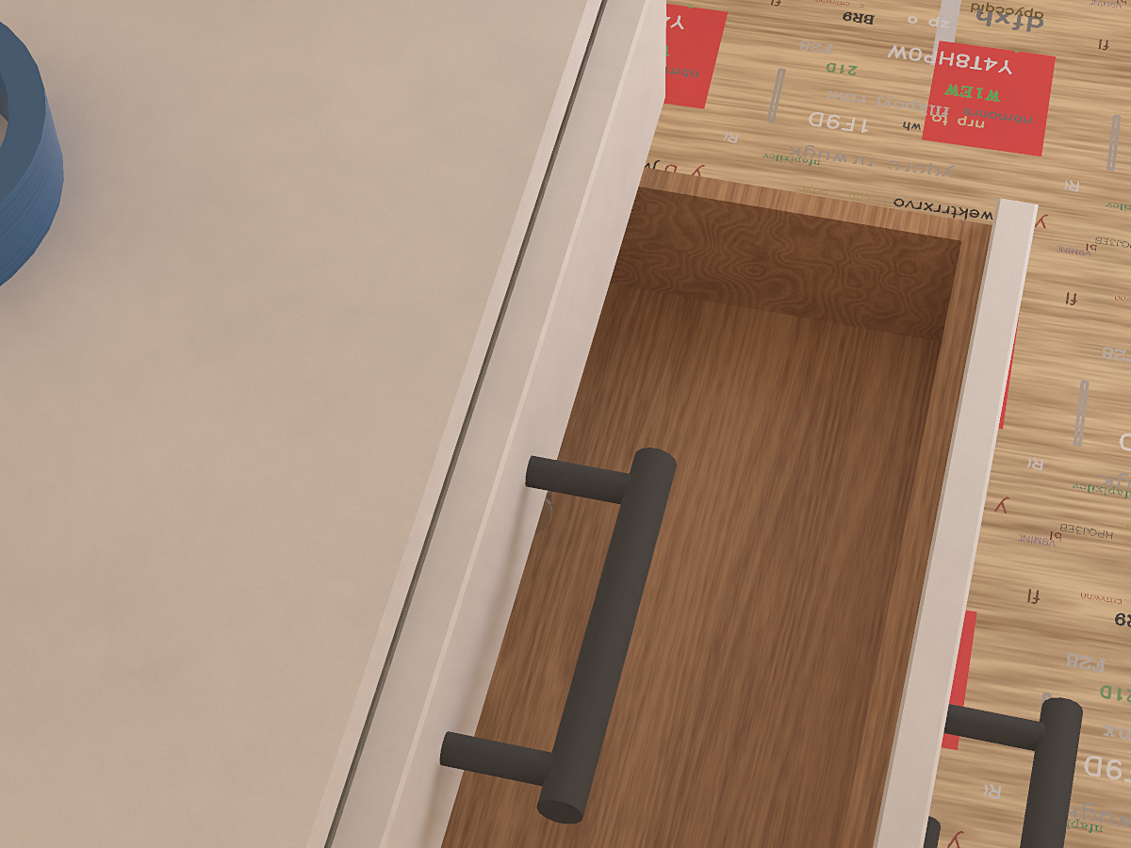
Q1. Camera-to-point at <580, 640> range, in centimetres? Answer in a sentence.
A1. The range from the camera to the point at <580, 640> is 74.2 centimeters.

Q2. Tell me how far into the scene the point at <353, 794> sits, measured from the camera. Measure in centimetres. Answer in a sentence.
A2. Measured from the camera, the point at <353, 794> is 55.7 centimeters away.

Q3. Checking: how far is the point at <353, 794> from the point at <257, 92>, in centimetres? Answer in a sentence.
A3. The point at <353, 794> and the point at <257, 92> sit about 19.4 centimeters from each other.

